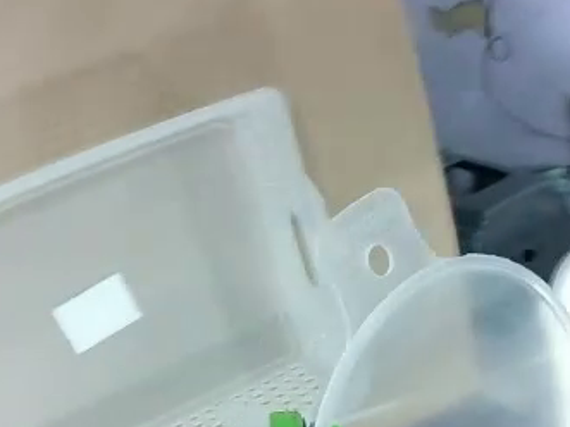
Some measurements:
In this photo, of point (148, 104) and point (441, 45), the more distant one is point (441, 45).
From where the picture was taken, point (498, 340) is about 19.0 centimetres away.
Point (381, 100) lies at roughly 47.9 centimetres from the camera.
The distance from the camera to point (135, 288) comes out to 41.3 centimetres.
Point (9, 279) sits 37.7 centimetres from the camera.
Measured point to point, point (9, 279) and point (441, 45) are 144.2 centimetres apart.
From the viewpoint of this photo, point (117, 37) is 39.2 centimetres away.
